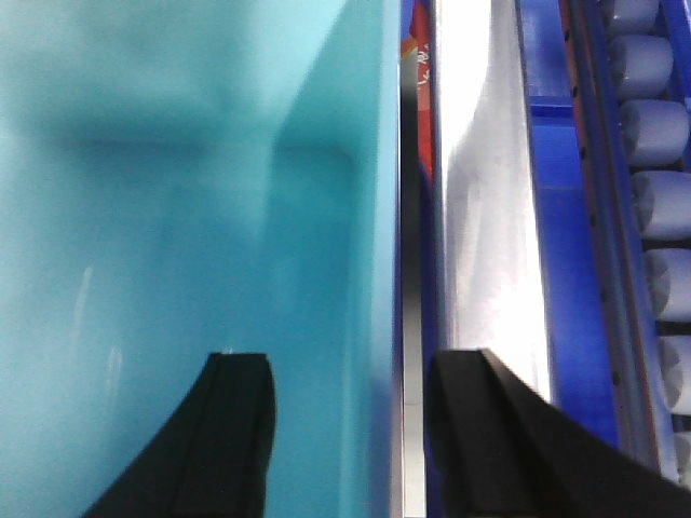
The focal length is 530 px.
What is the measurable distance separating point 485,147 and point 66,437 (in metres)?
0.183

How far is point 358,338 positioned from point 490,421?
0.146 ft

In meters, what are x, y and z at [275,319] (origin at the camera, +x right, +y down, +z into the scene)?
(-0.025, 0.028, 0.195)

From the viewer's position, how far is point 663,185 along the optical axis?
0.754ft

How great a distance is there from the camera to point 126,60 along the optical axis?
20.7cm

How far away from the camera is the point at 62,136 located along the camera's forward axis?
21.5cm

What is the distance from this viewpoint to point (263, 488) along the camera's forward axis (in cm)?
9.7

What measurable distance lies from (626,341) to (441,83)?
0.436 ft

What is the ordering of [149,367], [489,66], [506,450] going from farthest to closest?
1. [489,66]
2. [149,367]
3. [506,450]

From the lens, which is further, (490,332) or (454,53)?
(454,53)

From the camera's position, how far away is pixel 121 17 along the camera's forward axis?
216mm

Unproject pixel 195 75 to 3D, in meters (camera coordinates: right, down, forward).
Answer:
(-0.056, -0.064, 0.207)

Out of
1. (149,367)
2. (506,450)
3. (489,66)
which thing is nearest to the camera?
(506,450)

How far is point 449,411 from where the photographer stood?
93mm

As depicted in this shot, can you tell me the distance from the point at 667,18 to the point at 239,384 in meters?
0.280

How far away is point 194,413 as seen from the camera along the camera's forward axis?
3.52 inches

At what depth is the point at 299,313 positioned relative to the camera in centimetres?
20.6

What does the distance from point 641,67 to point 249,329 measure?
0.217 m

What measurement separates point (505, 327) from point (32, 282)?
0.597 feet

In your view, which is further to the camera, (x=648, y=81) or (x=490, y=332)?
(x=648, y=81)

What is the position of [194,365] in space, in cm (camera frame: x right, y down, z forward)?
(-5.3, 4.4, 19.2)

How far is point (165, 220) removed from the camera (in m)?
0.207

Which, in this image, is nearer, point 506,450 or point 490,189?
point 506,450
